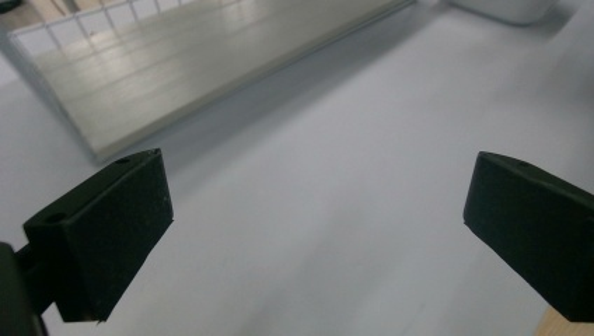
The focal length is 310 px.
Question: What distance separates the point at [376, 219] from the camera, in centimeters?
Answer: 19 centimeters

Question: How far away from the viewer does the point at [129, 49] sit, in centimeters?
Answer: 28 centimeters

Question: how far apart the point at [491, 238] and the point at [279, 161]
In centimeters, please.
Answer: 15 centimeters

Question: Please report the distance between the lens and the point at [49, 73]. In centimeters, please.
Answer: 26 centimeters

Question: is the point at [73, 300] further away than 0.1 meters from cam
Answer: no

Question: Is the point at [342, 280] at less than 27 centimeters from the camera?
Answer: yes

